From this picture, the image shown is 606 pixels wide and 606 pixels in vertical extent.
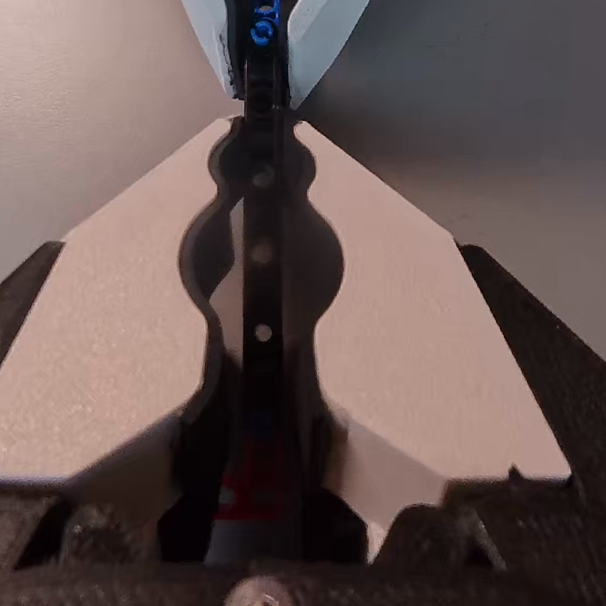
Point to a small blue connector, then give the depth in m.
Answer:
[264, 17], 0.133 m

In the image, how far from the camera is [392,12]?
15.2 centimetres

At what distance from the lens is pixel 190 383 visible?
76mm

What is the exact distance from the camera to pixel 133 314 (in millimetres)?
84

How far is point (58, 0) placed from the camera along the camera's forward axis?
15.8 centimetres

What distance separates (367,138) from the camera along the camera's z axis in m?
0.151

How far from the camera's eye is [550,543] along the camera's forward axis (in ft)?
0.217
